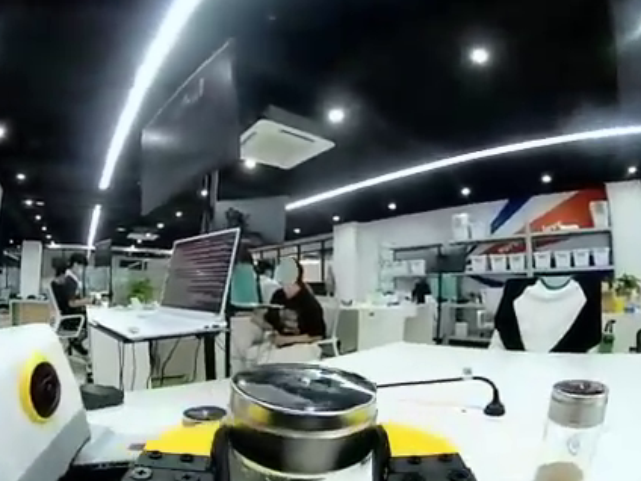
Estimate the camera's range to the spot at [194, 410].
24.6 cm

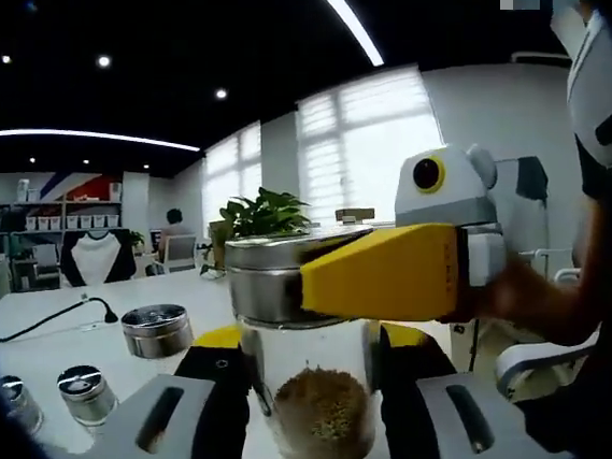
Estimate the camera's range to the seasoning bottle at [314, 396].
6.5 cm

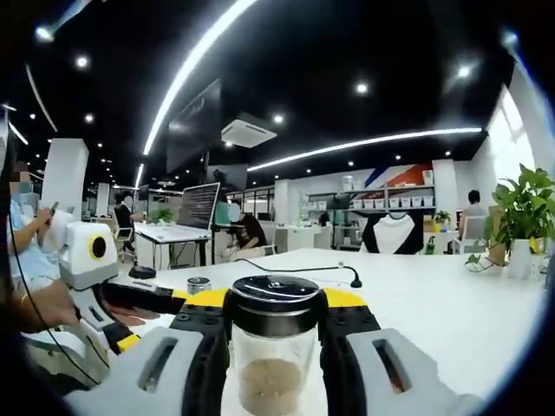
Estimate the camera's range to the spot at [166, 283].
43.1 cm

